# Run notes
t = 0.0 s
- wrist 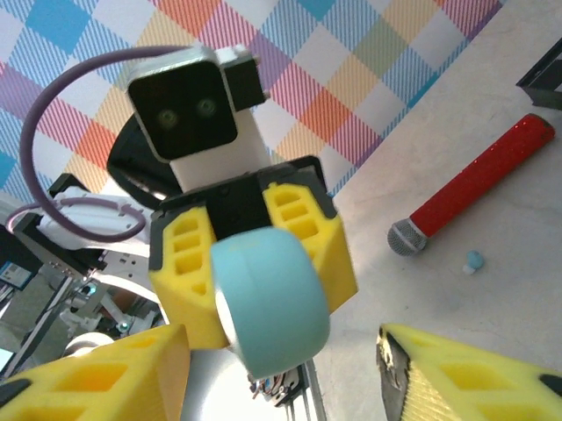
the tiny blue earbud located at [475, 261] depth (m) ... 0.386
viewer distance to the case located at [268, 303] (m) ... 0.094
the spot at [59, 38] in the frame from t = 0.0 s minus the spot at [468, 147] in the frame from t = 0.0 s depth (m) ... 0.144
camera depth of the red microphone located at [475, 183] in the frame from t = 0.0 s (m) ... 0.426
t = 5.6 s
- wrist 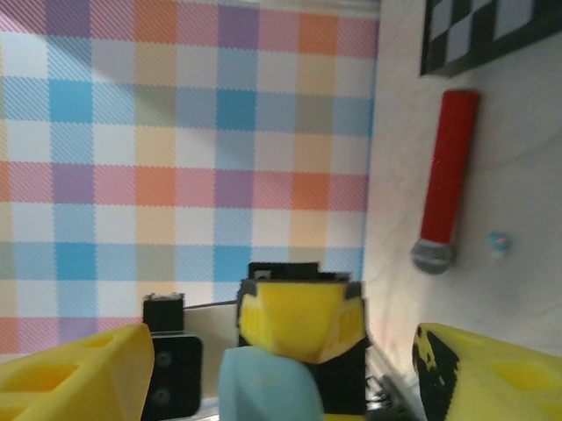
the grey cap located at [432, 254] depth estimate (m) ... 0.430
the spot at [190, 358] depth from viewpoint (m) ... 0.177
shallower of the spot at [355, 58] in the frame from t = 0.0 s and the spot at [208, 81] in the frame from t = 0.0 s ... spot at [208, 81] in the frame from t = 0.0 s
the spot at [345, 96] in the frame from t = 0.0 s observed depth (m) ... 0.751
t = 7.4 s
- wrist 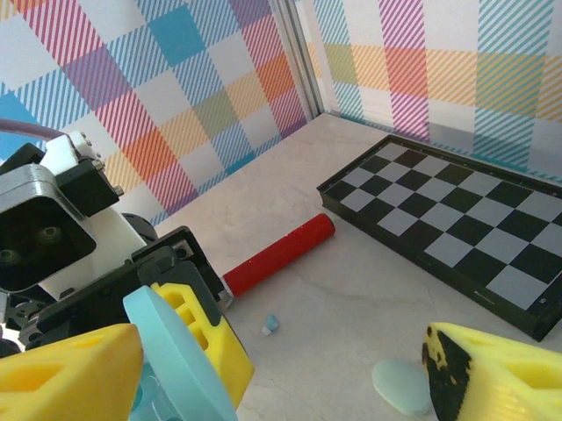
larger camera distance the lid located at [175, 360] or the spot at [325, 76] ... spot at [325, 76]
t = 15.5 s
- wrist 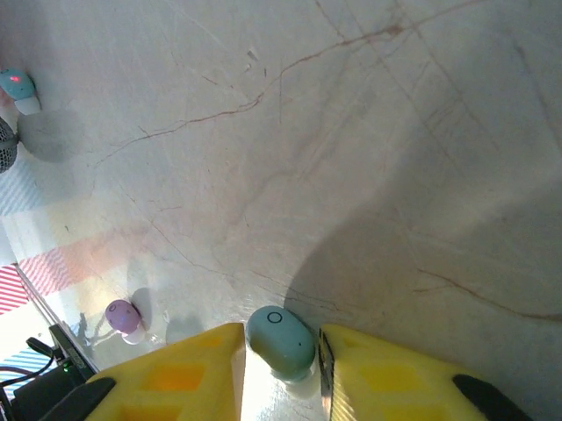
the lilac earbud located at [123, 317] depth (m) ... 0.192
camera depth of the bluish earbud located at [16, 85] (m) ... 0.193
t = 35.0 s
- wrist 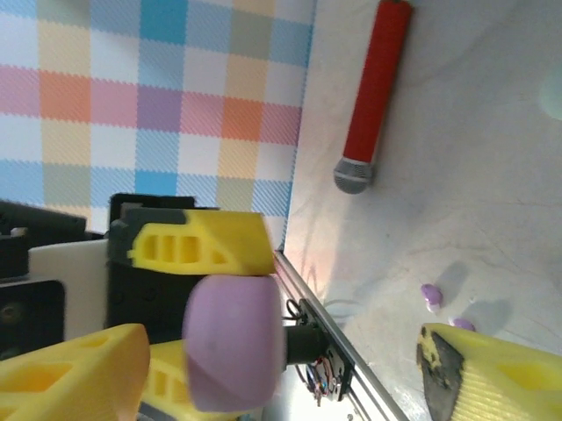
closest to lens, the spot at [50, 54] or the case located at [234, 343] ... case located at [234, 343]
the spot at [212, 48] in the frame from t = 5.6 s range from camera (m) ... 0.744
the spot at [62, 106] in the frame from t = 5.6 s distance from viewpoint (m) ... 0.729
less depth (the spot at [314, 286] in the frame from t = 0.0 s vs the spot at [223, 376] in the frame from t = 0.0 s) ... spot at [314, 286] in the frame from t = 0.0 s
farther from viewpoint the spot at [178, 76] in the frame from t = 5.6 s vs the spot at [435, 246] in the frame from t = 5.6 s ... spot at [178, 76] in the frame from t = 5.6 s
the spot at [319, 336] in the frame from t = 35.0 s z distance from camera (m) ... 0.565
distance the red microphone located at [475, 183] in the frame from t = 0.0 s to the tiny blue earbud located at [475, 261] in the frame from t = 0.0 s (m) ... 0.102
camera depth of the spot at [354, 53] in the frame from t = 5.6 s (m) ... 0.775
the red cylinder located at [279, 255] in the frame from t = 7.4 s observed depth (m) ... 0.520
